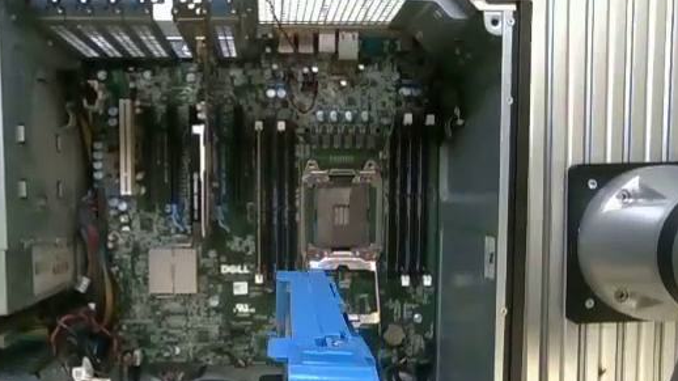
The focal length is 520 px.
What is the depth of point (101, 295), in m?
0.478
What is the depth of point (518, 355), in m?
0.350
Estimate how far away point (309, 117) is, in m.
0.482
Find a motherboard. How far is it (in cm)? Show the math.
Pixel: (242, 170)
Opposite edges: (103, 216), (435, 193)
Apparent size = √((435 − 103)² + (216 − 193)²) = 333 px
Actual size ≈ 31.2 cm
Depth = focal length × actual size ÷ apparent size = 520 × 31.2 ÷ 333 = 48.7 cm
